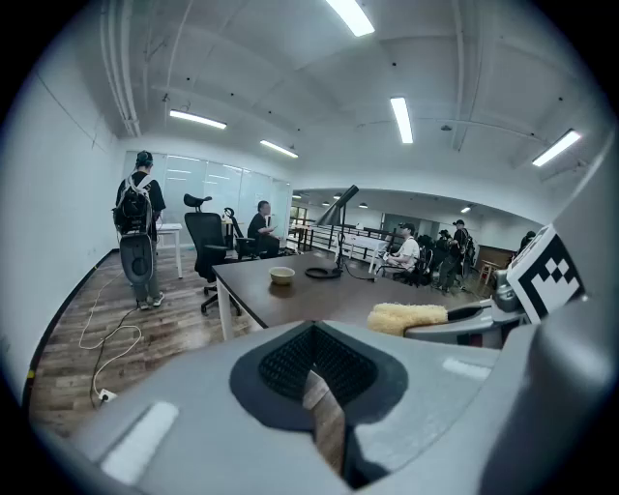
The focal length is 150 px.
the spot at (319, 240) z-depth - 4.9 meters
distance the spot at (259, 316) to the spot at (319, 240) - 4.6 meters
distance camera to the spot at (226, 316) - 0.7 meters
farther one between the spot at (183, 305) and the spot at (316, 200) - the spot at (316, 200)
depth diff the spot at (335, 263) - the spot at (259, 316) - 0.7 meters
